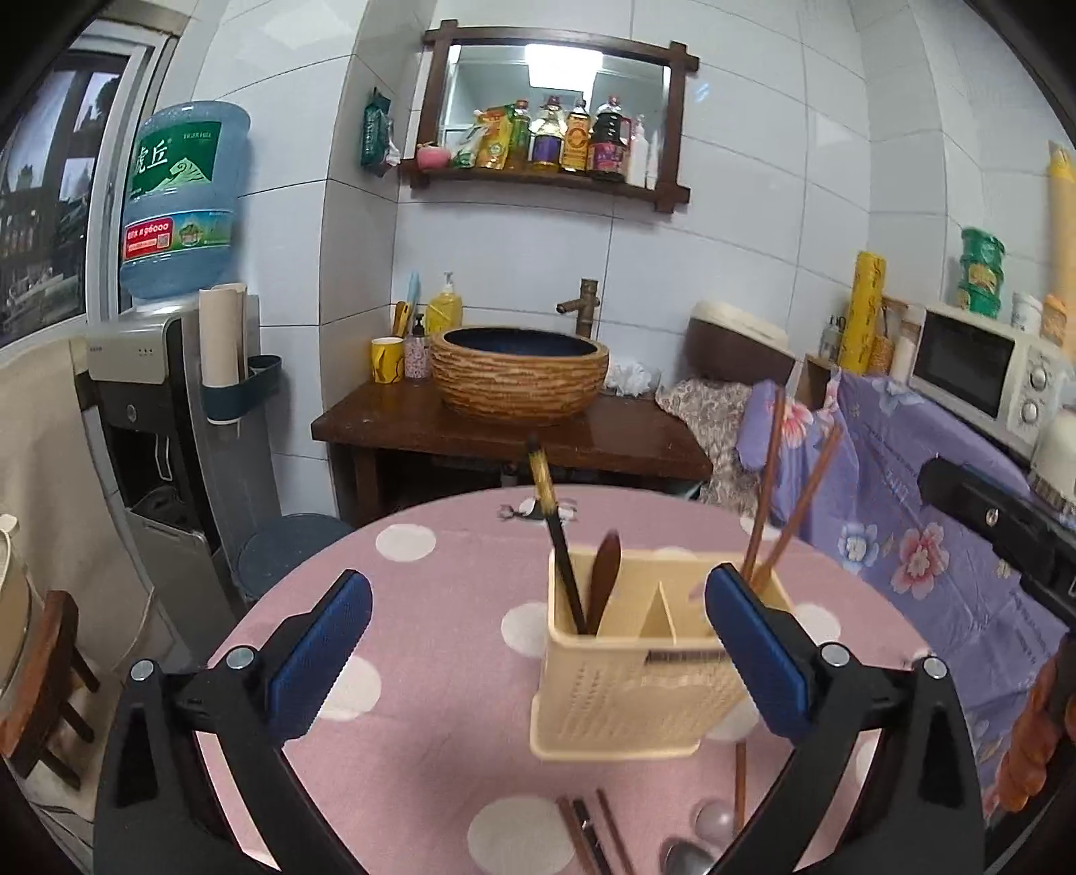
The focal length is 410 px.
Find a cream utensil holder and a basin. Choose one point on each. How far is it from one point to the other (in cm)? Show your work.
Cream utensil holder: at (640, 688), depth ≈ 19.0 cm
Basin: at (498, 371), depth ≈ 71.5 cm
Difference in the image plane ≈ 29.4 cm
Depth difference = 71.5 - 19.0 = 52.5 cm
Straight-line distance = √(difference in the image plane² + depth difference²) = √(29.4² + 52.5²) = 60.2 cm
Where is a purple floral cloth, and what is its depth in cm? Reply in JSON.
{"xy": [875, 447], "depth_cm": 75.6}
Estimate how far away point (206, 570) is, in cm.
61.1
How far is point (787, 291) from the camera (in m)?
1.021
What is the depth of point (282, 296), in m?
0.677
